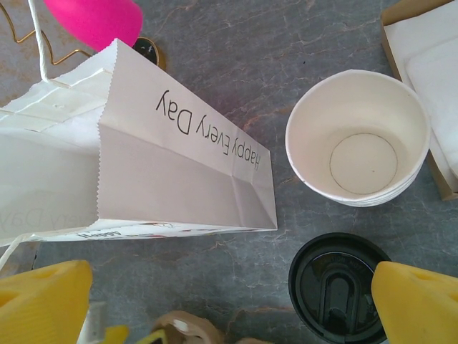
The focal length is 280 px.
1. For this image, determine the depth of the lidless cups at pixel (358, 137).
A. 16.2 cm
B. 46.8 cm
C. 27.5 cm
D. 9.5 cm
C. 27.5 cm
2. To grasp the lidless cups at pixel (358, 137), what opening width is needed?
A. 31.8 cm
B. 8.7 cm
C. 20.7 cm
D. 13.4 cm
B. 8.7 cm
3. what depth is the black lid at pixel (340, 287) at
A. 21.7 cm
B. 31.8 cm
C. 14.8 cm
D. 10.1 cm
A. 21.7 cm
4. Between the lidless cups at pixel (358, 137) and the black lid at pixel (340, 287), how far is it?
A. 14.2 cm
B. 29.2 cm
A. 14.2 cm
